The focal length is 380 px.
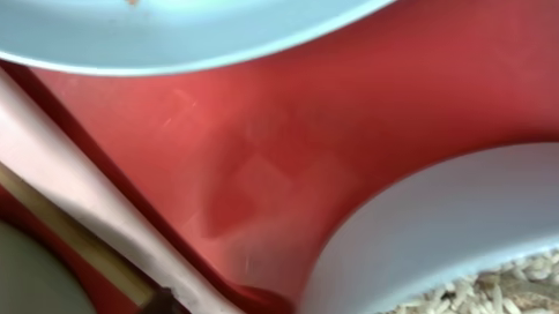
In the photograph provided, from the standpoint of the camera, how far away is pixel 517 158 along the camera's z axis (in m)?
0.085

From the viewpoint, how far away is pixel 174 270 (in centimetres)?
10.8

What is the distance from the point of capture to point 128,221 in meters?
0.101

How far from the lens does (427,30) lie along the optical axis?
81mm

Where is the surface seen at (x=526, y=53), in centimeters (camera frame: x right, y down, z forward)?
(5.0, -2.1, 8.2)

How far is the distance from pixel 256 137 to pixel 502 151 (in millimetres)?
56

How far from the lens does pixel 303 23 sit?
6.9 cm

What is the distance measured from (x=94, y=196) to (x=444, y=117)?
9.0 centimetres

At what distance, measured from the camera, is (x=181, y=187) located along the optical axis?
0.101 m

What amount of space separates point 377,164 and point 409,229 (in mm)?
21

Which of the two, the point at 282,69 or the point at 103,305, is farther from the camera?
the point at 103,305

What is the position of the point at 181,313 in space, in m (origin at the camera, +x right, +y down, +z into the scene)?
(-0.031, 0.050, 0.116)

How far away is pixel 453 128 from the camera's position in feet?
0.293

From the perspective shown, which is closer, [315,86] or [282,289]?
[315,86]

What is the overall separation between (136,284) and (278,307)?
0.147ft

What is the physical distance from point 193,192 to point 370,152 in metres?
0.047

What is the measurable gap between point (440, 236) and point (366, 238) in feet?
0.059

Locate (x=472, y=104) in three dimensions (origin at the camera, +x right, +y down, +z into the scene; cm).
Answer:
(4.2, -1.1, 8.7)

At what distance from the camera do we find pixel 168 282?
0.110 meters

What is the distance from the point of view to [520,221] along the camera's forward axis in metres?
0.067
